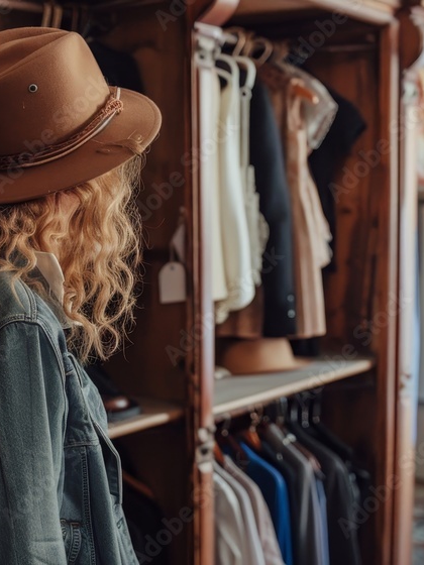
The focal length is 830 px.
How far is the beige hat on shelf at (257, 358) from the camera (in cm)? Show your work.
Opposite edges: (224, 367), (304, 361)
Physical size ≈ 21.2 cm
Size in pixels = √((304 − 224)² + (367 − 361)²) = 80 px
Distance = focal length × physical size / size in pixels = 830 × 21.2 / 80 = 219.9 cm
